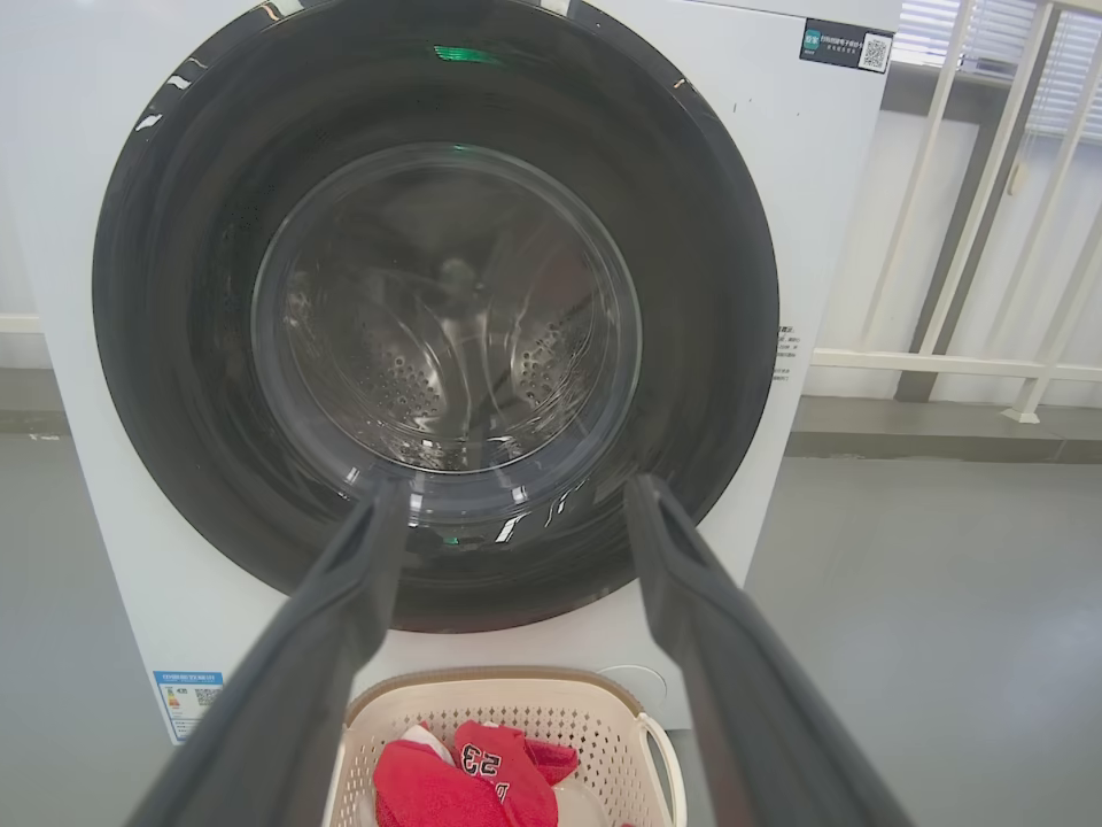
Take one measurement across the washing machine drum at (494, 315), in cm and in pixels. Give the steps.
Real span ≈ 47.6 cm
Edge pixels: (94, 315), (775, 315)
Span in pixels = 775 - 94 = 681 px
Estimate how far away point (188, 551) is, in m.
0.492
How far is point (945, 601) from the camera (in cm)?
96.0
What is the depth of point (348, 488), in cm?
49.2
